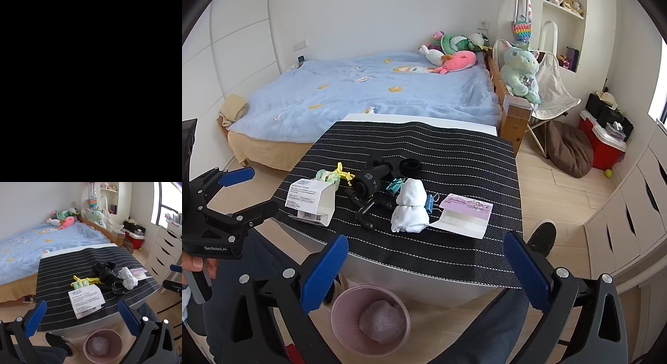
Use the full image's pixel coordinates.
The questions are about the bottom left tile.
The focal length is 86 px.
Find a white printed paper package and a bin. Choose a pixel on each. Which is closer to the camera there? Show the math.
White printed paper package: at (87, 301), depth ≈ 16.7 cm
Bin: at (102, 344), depth ≈ 43.2 cm
Compare the depths: 16.7 < 43.2
Closer to the camera: white printed paper package
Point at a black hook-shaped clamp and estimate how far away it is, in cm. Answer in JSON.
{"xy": [117, 293], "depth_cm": 20.9}
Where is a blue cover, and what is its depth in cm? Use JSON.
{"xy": [25, 249], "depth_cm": 58.3}
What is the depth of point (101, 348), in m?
0.418
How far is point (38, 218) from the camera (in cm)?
104.7
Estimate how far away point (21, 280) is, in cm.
44.8
